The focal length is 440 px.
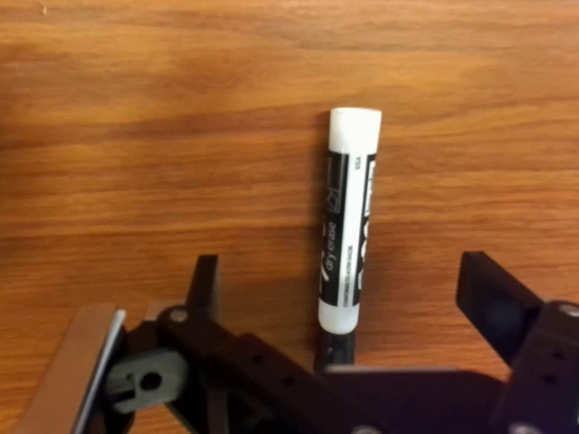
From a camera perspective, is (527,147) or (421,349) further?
(421,349)

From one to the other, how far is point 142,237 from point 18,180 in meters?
0.051

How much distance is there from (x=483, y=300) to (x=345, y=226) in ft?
0.172

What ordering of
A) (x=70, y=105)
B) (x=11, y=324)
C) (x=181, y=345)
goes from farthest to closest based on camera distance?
(x=11, y=324) → (x=70, y=105) → (x=181, y=345)

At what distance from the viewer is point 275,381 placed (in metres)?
0.082

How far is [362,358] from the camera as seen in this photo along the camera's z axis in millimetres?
212

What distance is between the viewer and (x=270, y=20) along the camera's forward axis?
0.527 feet

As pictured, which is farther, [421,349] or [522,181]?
[421,349]

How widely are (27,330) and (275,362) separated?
149mm

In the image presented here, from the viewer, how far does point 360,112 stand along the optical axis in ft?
0.524

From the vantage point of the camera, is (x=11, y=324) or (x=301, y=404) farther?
(x=11, y=324)

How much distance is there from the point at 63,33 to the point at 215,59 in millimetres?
54

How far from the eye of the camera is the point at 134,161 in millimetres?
170

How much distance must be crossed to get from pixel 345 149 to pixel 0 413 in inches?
7.63

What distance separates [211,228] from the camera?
18.2 centimetres

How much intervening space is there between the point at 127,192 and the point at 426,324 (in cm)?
14.6

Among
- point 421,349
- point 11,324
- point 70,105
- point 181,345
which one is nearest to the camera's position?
point 181,345

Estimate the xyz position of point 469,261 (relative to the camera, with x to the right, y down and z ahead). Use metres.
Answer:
(0.062, 0.016, 0.157)

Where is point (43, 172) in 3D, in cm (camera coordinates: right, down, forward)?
(-9.5, -1.7, 16.6)

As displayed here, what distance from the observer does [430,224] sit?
0.194 m

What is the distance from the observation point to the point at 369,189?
16.7 centimetres

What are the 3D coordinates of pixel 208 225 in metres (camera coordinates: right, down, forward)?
(-0.034, 0.004, 0.182)

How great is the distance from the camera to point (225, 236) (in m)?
0.184
